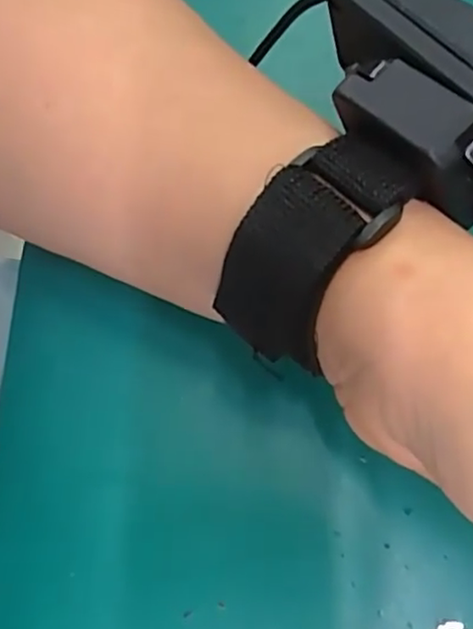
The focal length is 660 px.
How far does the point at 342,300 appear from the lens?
13.7 centimetres

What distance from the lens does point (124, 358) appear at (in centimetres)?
23.2

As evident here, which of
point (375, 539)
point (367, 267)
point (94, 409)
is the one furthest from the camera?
point (94, 409)

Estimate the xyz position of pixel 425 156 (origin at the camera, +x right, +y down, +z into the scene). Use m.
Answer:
(0.038, -0.032, 0.129)

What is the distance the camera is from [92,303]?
0.724ft

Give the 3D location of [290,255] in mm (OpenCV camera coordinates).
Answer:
(12, -13, 140)

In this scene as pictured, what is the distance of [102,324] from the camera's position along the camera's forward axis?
22.6 centimetres

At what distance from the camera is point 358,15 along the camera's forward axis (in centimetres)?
14.4

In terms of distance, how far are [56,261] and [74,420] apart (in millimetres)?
76

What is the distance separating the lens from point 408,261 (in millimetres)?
131

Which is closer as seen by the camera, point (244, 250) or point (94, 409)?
point (244, 250)

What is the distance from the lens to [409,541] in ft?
0.625

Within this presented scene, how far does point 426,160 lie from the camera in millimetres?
129

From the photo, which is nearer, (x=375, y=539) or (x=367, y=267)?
(x=367, y=267)

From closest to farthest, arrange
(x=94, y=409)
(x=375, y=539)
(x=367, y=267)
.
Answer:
1. (x=367, y=267)
2. (x=375, y=539)
3. (x=94, y=409)

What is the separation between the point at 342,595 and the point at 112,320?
11.3 cm

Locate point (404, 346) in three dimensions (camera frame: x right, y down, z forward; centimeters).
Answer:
(3.3, 0.6, 12.8)

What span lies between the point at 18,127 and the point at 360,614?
163mm

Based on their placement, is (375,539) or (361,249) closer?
(361,249)

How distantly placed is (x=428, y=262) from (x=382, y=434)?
0.041m

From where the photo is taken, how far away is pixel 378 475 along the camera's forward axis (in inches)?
7.72

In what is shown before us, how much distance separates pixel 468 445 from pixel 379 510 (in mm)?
83
